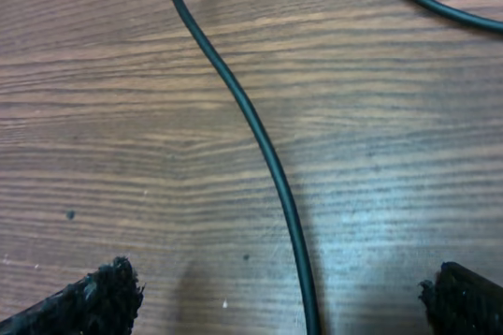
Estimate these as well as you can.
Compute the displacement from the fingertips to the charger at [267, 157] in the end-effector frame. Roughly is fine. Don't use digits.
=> Left by nine millimetres / up by twenty-eight millimetres / forward by twenty-eight millimetres
